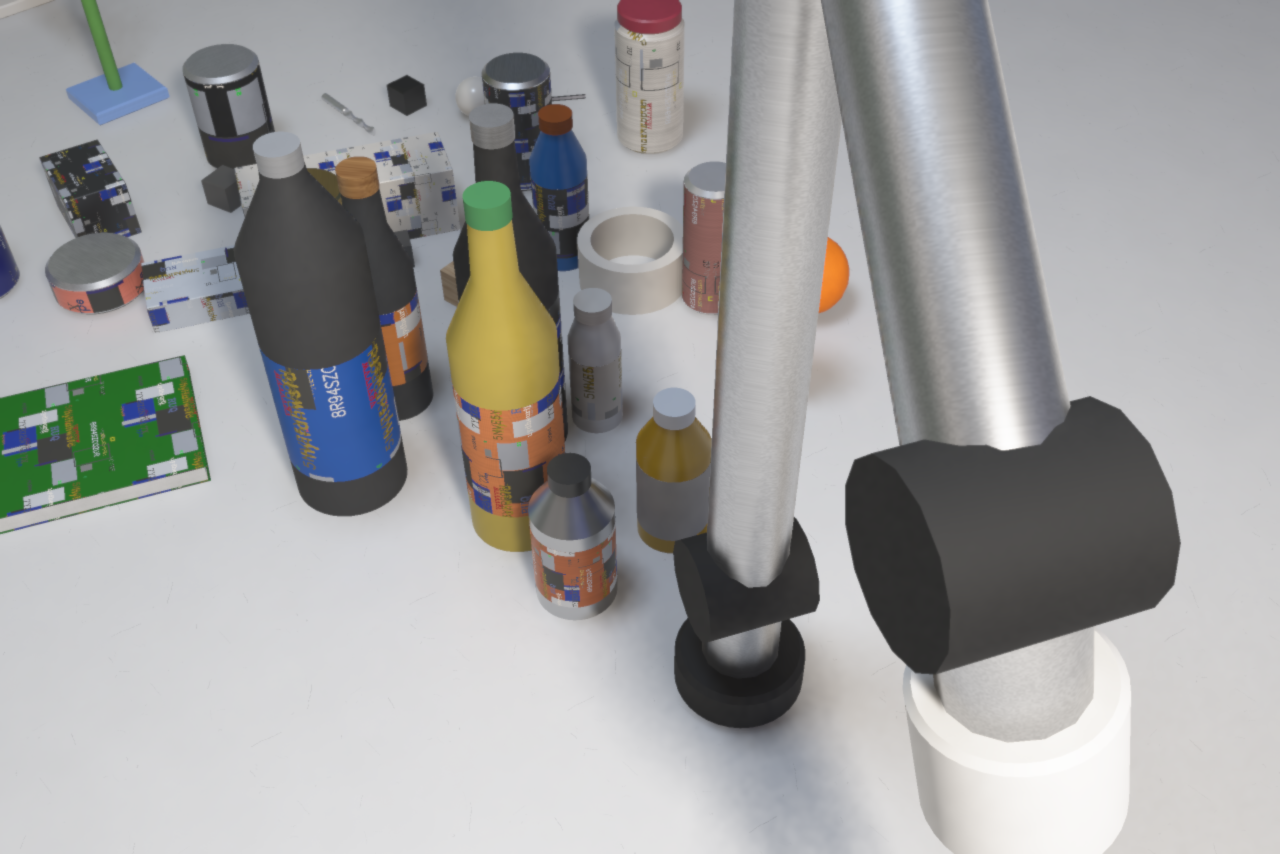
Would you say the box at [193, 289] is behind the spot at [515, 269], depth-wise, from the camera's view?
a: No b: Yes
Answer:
b
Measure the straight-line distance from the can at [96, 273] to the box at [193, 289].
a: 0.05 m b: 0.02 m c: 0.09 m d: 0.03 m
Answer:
c
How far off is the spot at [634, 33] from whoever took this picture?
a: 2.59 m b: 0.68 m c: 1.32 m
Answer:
c
